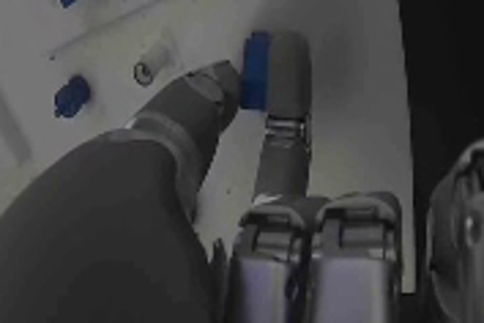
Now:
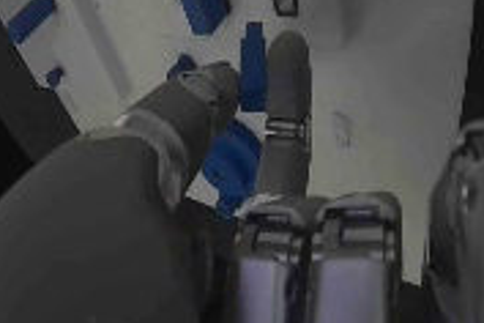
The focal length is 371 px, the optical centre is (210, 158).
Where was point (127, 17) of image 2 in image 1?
[11, 51]
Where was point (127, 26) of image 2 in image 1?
[12, 61]
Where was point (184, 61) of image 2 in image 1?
[71, 77]
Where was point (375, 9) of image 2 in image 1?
out of view
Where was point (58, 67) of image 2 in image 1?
out of view
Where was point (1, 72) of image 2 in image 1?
out of view
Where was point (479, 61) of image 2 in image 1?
out of view
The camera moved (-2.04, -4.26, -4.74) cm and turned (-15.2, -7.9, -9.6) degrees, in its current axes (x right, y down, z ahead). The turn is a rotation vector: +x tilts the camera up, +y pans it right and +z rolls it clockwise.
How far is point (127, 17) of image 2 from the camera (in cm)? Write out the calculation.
In image 1: (11, 51)
Lens distortion: too large to triangulate
Estimated depth ≈ 23.1 cm
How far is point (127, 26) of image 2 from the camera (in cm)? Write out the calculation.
In image 1: (12, 61)
Lens distortion: too large to triangulate
Estimated depth ≈ 23.5 cm
